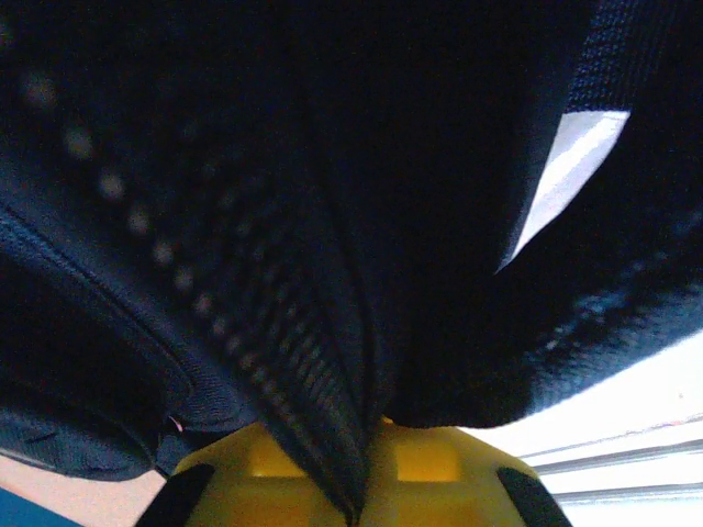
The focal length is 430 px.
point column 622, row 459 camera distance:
18.7 cm.
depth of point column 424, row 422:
7.2 cm.
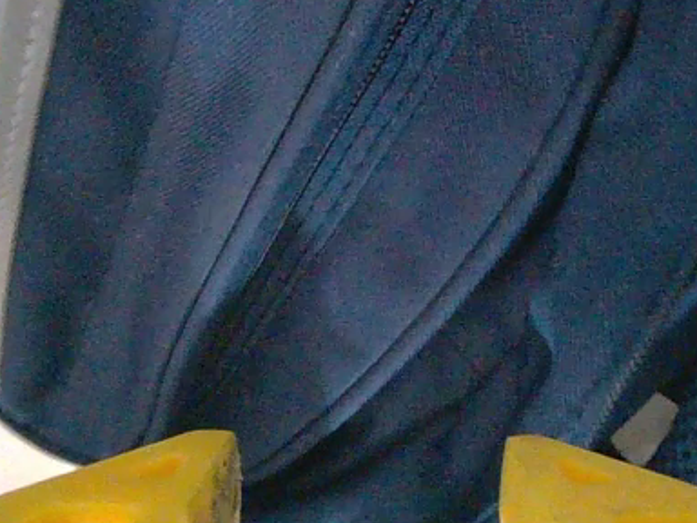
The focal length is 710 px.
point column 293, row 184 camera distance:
13.2 cm.
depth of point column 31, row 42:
15.0 cm.
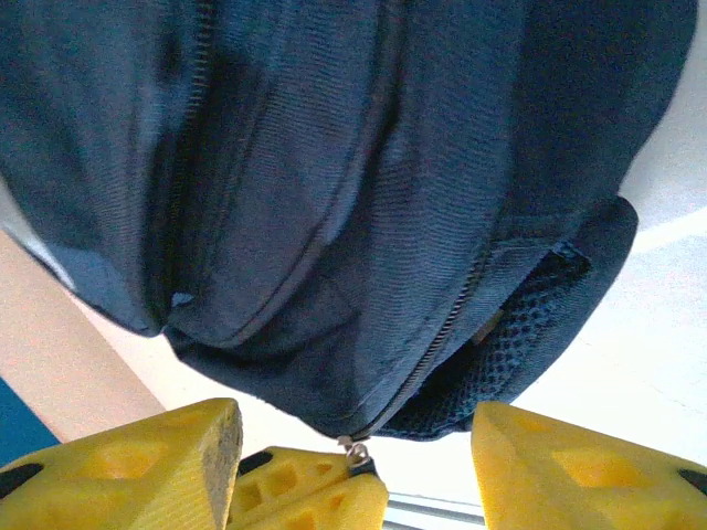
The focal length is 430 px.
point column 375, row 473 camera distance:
15.1 cm.
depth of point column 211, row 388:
47.2 cm.
